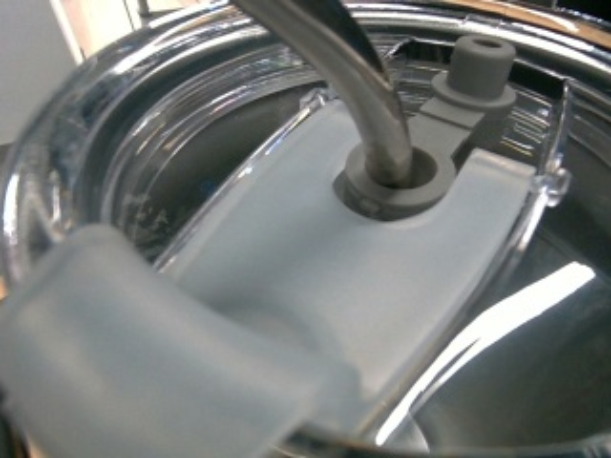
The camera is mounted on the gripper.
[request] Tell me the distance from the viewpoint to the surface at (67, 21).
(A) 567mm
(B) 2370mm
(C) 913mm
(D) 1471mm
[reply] D
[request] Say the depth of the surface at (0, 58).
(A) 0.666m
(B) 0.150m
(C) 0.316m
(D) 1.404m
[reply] D
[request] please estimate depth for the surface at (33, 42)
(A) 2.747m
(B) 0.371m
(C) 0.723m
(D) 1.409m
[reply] D
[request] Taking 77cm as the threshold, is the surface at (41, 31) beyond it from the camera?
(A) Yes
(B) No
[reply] A
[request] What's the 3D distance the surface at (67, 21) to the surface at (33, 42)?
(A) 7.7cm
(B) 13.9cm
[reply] B
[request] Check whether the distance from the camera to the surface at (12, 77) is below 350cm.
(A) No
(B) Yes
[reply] B
